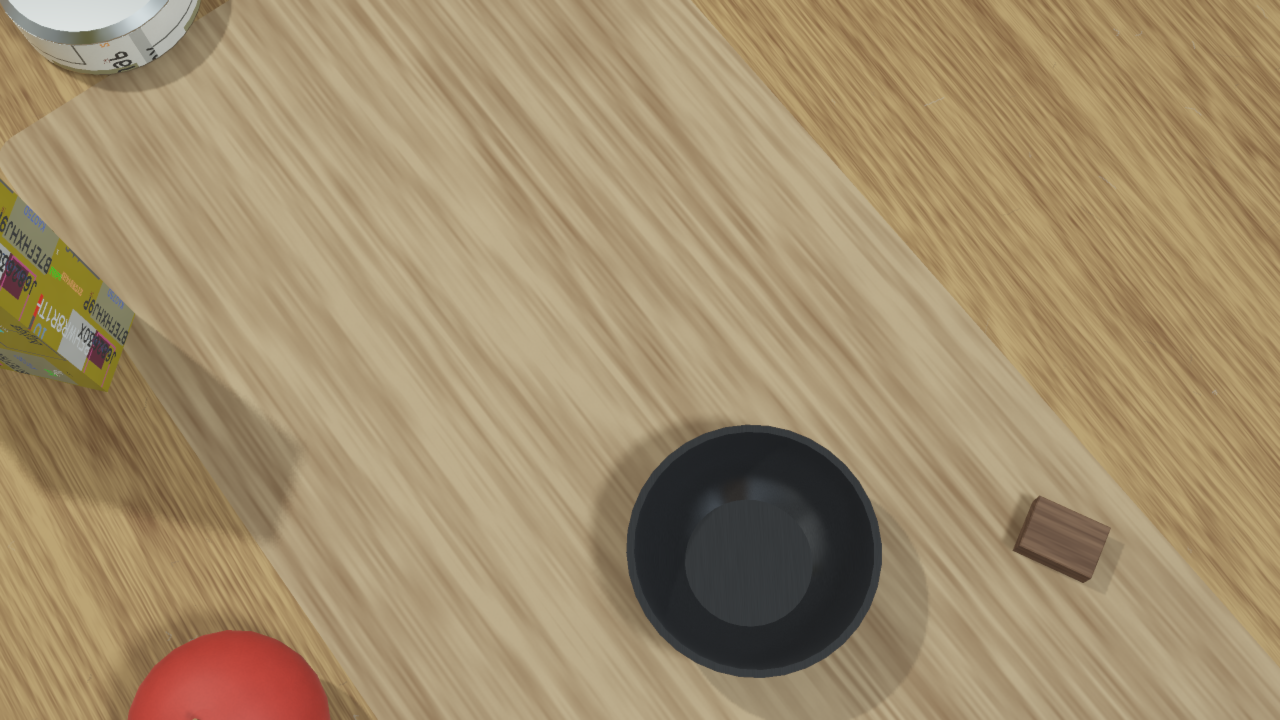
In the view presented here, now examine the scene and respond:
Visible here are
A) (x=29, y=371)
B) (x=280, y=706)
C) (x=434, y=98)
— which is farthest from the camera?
(x=434, y=98)

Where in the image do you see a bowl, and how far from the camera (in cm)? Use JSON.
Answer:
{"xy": [754, 551], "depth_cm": 58.8}

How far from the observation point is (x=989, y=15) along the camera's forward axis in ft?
2.19

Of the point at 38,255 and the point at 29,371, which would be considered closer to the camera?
the point at 38,255

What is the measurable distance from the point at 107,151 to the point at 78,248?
47mm

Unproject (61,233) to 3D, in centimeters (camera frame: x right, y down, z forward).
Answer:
(-25.3, -5.5, 63.7)

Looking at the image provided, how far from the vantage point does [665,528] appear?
0.58 m

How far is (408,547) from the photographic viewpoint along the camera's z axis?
0.59m

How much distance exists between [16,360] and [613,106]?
27.4cm

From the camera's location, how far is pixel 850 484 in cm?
56.5

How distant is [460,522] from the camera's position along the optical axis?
59.6 cm

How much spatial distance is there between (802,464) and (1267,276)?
22.5 cm

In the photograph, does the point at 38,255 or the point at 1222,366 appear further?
the point at 1222,366

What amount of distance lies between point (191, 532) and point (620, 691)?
18.7 cm

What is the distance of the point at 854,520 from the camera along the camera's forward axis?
1.876ft

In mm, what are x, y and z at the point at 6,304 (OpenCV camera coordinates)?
(-224, -20, 516)

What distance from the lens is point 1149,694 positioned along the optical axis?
0.57 meters

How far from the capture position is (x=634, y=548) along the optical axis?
1.829 ft
